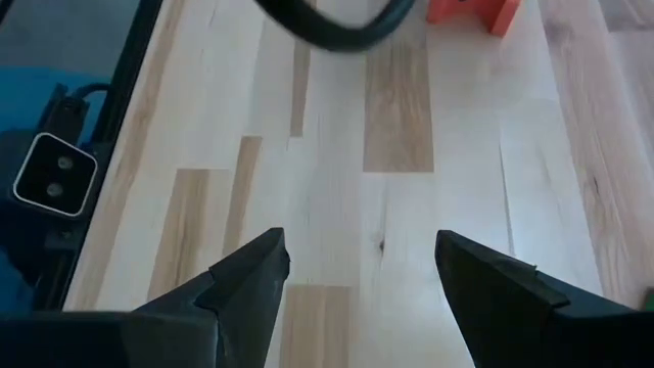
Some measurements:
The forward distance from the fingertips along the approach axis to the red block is 6.8 inches.
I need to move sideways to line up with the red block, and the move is 4.3 inches to the right.
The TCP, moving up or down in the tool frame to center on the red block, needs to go 3.4 inches up.
